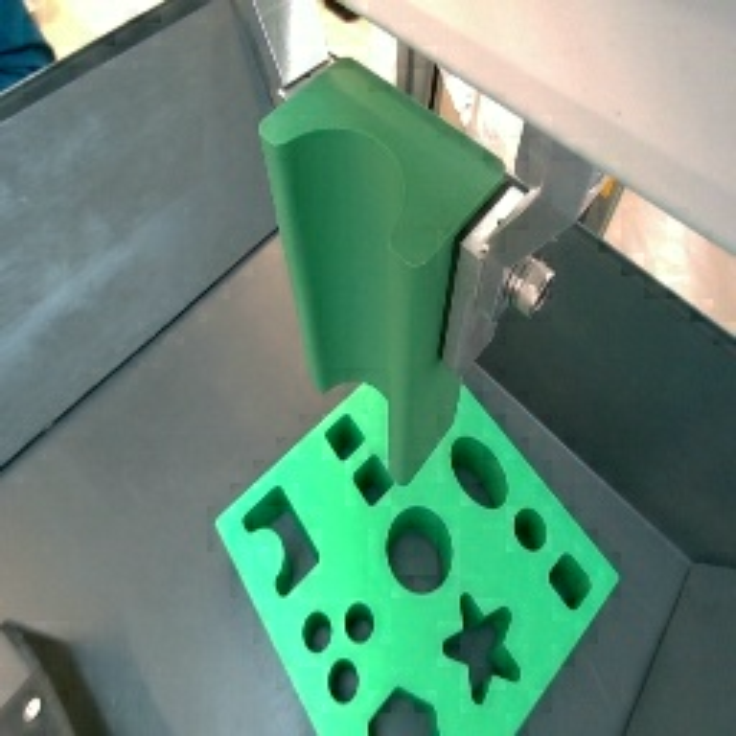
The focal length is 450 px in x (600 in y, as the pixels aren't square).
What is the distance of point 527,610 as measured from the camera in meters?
0.335

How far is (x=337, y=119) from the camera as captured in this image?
127 millimetres

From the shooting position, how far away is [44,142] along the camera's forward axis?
42.1 centimetres

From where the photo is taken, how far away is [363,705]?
30.9 cm

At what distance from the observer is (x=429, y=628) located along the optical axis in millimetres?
330

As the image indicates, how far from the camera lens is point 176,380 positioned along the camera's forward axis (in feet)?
1.564

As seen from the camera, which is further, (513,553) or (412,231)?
(513,553)

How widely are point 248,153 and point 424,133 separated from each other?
0.472m

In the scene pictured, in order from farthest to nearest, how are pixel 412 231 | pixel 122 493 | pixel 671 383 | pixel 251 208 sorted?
pixel 251 208 → pixel 122 493 → pixel 671 383 → pixel 412 231

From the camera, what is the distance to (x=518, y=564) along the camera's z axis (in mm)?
348

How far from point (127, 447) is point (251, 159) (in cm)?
28.8

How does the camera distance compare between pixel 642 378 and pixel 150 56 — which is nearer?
pixel 642 378

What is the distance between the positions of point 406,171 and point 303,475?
0.290 m

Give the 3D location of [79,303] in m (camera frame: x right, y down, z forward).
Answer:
(-0.289, -0.050, 0.458)

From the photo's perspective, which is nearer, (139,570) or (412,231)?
(412,231)

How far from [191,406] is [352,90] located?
38.6cm

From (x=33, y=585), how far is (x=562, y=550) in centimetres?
44.9

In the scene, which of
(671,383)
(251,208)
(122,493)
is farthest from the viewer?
(251,208)

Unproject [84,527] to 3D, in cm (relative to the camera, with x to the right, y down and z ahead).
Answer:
(-25.4, 11.1, 41.1)

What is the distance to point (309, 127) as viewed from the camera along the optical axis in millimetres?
126

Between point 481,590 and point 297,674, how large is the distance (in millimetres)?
144

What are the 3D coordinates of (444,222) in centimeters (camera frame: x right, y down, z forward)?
(2.1, -2.7, 10.9)

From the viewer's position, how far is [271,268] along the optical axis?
543mm
